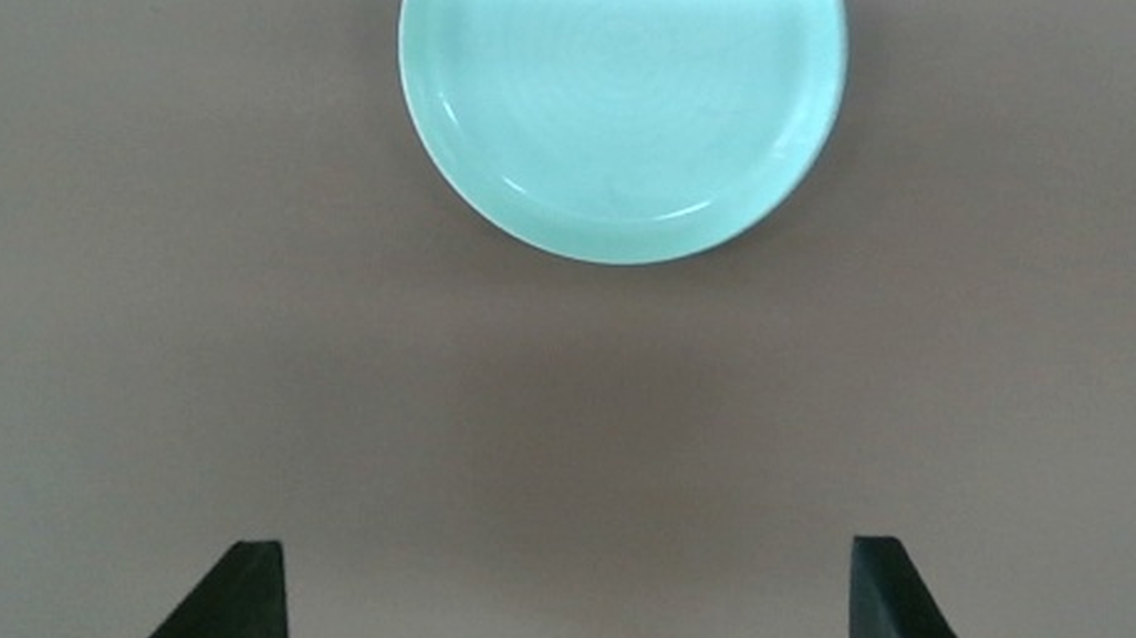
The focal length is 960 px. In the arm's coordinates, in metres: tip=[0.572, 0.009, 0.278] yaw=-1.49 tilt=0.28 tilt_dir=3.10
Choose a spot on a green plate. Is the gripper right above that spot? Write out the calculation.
Green plate: at (624, 16)
Spot straight below the gripper: (624, 116)
Gap right in the image ≈ 0.001 m
Gap up in the image ≈ 0.044 m
Image right, in the arm's axes = (cos(yaw), sin(yaw)) = (cos(-1.49), sin(-1.49)) = (0.081, -0.997)
Image up, in the arm's axes = (-sin(yaw), cos(yaw)) = (0.997, 0.081)
Move = gap right × image right + gap up × image up = 0.001 × (0.081, -0.997) + 0.044 × (0.997, 0.081) = (0.044, 0.003) m
Goal = tip + move = (0.572, 0.009) + (0.044, 0.003) = (0.616, 0.012) m
Length of the move = √(0.044² + 0.003²) = 0.044 m
Lined up (within 0.02 m)? 0.044 ≥ 0.02, so no
